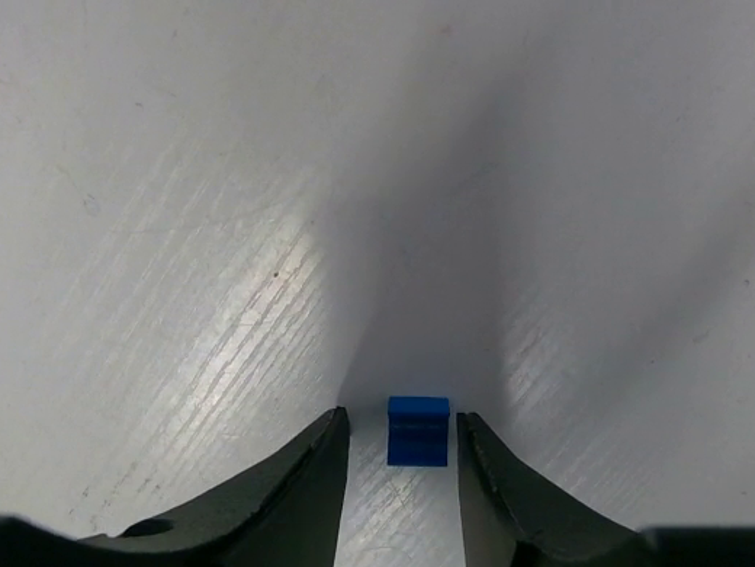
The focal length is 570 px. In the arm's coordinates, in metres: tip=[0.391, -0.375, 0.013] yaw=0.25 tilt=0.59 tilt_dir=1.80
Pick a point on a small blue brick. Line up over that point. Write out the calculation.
Small blue brick: at (417, 435)
Spot straight below the gripper: (400, 420)
Error right in the picture ≈ 0.004 m
Error up in the picture ≈ -0.003 m
Picture right, in the arm's axes = (cos(yaw), sin(yaw)) = (cos(0.25), sin(0.25)) = (0.969, 0.247)
Picture up, in the arm's axes = (-sin(yaw), cos(yaw)) = (-0.247, 0.969)
Move = error right × picture right + error up × picture up = 0.004 × (0.969, 0.247) + (-0.003) × (-0.247, 0.969) = (0.005, -0.002) m
New position = tip + move = (0.391, -0.375) + (0.005, -0.002) = (0.396, -0.377) m
Distance to move = √(0.005² + (-0.002)²) = 0.005 m
Lined up before moving (within 0.02 m)? 0.005 < 0.02, so yes
